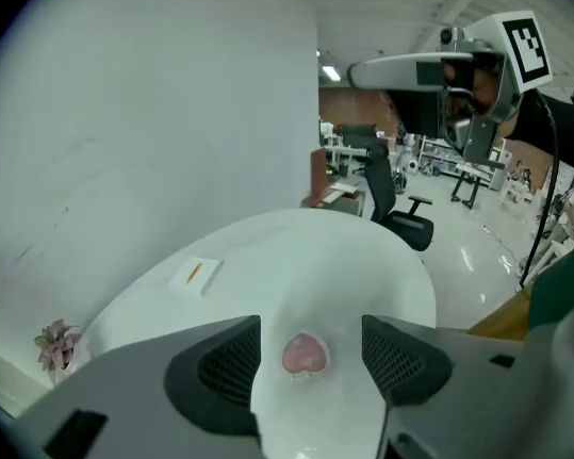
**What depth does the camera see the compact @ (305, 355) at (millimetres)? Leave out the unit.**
138

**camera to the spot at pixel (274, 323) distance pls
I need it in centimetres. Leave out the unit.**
17.9

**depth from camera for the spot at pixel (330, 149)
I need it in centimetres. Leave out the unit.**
293.0

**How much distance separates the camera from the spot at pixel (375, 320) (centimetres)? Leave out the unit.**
7.2

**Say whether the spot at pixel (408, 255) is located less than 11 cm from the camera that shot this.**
No.

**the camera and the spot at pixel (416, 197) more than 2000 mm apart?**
No.

